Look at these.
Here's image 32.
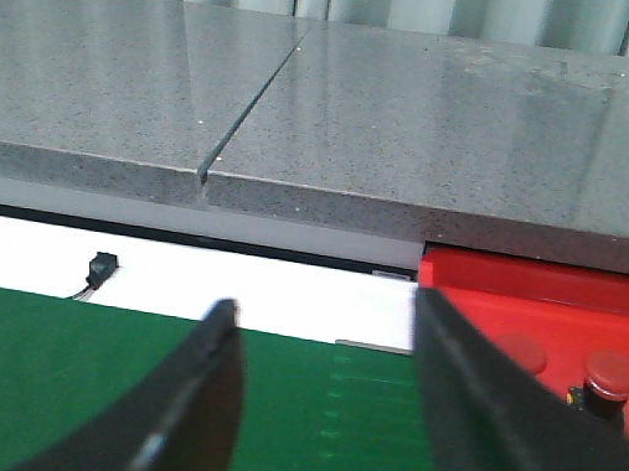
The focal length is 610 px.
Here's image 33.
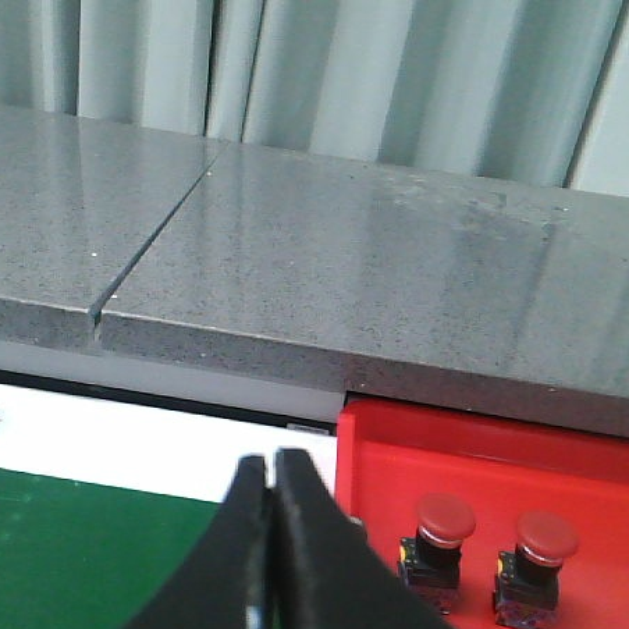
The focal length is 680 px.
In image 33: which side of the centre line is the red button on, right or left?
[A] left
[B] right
B

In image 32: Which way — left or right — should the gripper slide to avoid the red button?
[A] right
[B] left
B

